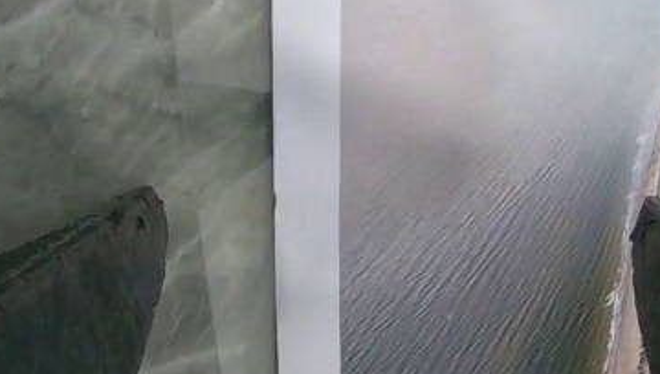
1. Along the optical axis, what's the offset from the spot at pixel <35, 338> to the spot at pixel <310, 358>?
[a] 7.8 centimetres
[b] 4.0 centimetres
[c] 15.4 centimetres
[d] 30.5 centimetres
a
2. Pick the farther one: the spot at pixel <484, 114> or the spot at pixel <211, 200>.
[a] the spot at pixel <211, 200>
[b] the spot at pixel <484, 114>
b
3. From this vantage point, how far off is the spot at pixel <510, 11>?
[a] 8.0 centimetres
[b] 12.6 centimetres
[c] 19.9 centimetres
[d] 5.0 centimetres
c
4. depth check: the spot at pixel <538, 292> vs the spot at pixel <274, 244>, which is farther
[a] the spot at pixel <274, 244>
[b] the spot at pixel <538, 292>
b
